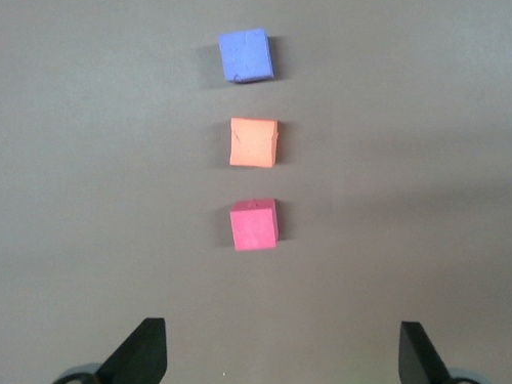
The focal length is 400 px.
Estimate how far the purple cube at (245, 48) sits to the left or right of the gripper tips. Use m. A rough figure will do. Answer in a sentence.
The left/right displacement of the purple cube at (245, 48) relative to the tool tip is 0.07m to the left.

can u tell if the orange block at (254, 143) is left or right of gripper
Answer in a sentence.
In this image, the orange block at (254, 143) sits on the gripper's left.

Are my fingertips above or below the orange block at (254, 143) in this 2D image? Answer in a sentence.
In the 2D image, the fingertips are below the orange block at (254, 143).

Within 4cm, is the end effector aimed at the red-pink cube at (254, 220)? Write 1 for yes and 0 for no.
0

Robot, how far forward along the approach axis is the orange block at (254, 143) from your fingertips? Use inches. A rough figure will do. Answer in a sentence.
Looking down the gripper's axis, the fingertips are behind the orange block at (254, 143) by 15in.

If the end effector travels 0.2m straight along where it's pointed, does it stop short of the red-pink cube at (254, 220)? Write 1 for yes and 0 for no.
1

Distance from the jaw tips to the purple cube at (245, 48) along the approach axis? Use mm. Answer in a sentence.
Along the tool axis, the purple cube at (245, 48) sits beyond the tool tip by 371mm.

